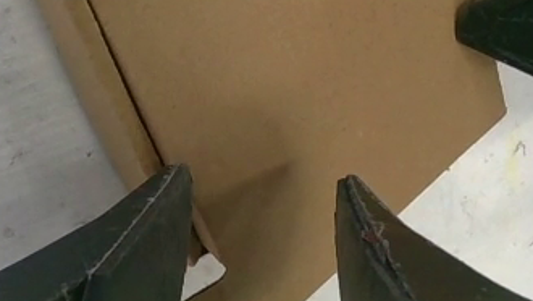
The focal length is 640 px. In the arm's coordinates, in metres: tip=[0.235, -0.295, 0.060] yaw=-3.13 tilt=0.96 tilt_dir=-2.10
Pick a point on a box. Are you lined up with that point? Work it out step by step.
Box: pixel (286, 25)
Spot straight below the gripper: (230, 175)
Gap right in the picture ≈ 0.016 m
Gap up in the picture ≈ 0.038 m
Picture right, in the arm's axes = (cos(yaw), sin(yaw)) = (cos(-3.13), sin(-3.13)) = (-1.000, -0.012)
Picture up, in the arm's axes = (-sin(yaw), cos(yaw)) = (0.012, -1.000)
Move = gap right * picture right + gap up * picture up = 0.016 * (-1.000, -0.012) + 0.038 * (0.012, -1.000) = (-0.016, -0.038) m
New position = tip + move = (0.235, -0.295) + (-0.016, -0.038) = (0.219, -0.333) m
Distance to move = sqrt((-0.016)^2 + (-0.038)^2) = 0.041 m
Lined up (within 0.02 m)? 0.041 >= 0.02, so no
